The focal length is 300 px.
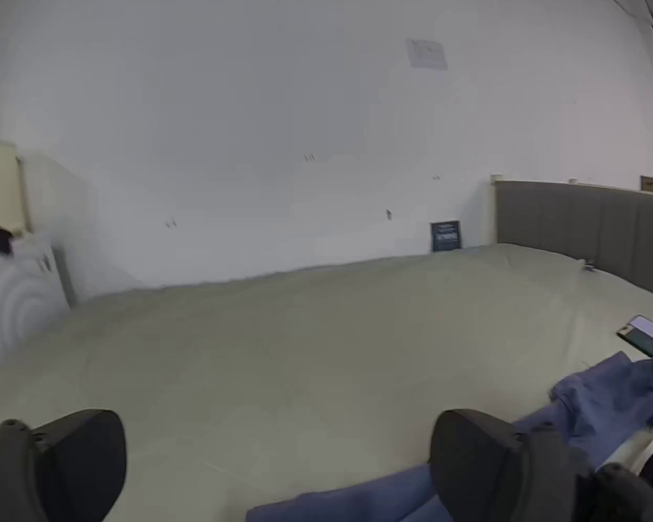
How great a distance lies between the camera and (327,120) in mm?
1208

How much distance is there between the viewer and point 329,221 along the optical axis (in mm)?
1302

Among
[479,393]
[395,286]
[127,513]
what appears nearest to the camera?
[127,513]

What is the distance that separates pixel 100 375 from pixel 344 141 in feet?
4.026

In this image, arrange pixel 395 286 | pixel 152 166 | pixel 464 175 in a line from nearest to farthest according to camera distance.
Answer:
pixel 395 286 < pixel 152 166 < pixel 464 175

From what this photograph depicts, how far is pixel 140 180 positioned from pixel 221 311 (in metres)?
0.762

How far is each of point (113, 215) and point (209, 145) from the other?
1.810ft

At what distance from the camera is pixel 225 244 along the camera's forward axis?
1.231 meters

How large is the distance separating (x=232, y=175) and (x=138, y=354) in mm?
839

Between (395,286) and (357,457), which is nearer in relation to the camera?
(357,457)

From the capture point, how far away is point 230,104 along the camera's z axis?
110.9 centimetres

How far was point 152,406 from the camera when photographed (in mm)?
416

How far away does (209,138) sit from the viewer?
3.685 ft

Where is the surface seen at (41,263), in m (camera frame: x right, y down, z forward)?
(-1.187, -0.004, 0.849)

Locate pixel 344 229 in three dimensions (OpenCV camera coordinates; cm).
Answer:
(8.2, -13.8, 132.3)

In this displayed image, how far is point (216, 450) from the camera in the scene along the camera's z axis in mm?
340

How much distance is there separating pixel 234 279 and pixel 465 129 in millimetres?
1357

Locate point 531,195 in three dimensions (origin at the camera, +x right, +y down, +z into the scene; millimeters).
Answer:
(898, -285, 1092)

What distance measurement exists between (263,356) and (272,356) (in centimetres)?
2.1

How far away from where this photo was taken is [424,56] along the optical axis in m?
1.222

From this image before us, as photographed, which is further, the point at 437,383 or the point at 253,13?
the point at 253,13

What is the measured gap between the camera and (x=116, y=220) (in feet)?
3.628

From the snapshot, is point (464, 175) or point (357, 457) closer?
point (357, 457)
